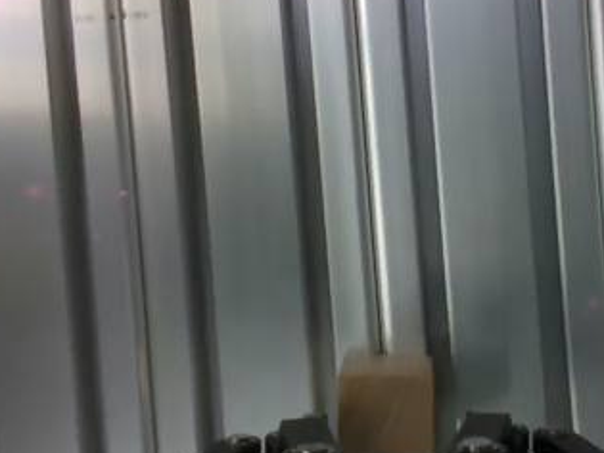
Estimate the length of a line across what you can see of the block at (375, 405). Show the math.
Real size: about 2.9 cm
Opposite edges: (340, 405), (434, 405)
Size in the image = 434 - 340 = 94 px
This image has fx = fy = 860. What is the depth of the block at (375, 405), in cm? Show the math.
Depth = focal length * real size / size in the image = 860 * 2.9 / 94 = 26.5 cm
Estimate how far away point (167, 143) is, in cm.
29.6
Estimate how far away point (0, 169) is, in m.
0.30
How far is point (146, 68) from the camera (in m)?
0.29
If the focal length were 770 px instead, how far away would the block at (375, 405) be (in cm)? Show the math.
Depth = focal length * real size / size in the image = 770 * 2.9 / 94 = 23.8 cm
